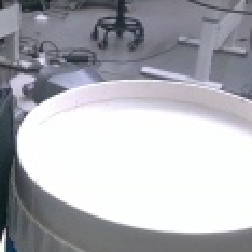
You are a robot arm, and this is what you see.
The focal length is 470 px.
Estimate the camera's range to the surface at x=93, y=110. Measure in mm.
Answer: Estimated at 112 millimetres.
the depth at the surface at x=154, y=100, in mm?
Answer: The depth is 123 millimetres.
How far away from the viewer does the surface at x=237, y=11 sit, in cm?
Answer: Maybe 279.4 centimetres.
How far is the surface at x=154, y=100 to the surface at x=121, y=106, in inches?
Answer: Roughly 0.4 inches.
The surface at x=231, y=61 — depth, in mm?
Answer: That's 3102 millimetres.
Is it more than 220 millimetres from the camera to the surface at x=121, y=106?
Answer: no
